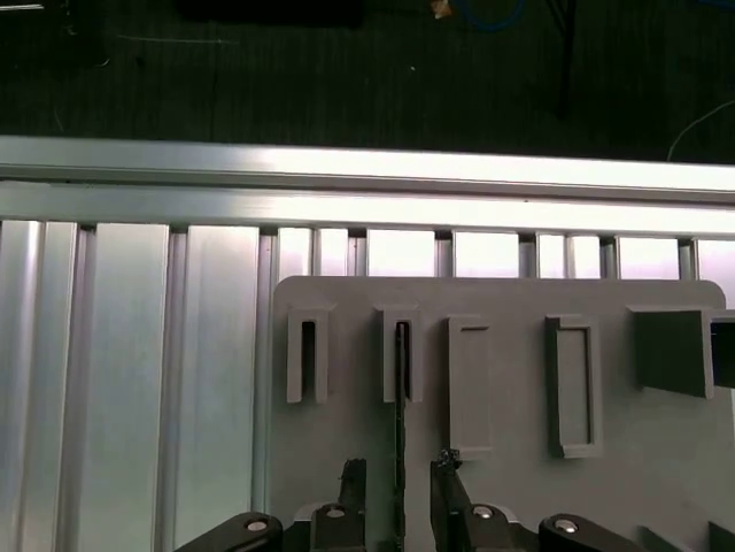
point-to-point distance the tray at pixel (517, 489)–the surface at (431, 320) (centimetres): 8.2
the tray at pixel (517, 489) camera distance (centimetres): 19.6
camera proximity the surface at (68, 207) vs the surface at (467, 21): surface at (68, 207)
the ram at pixel (400, 391) depth value (centimetres): 17.3
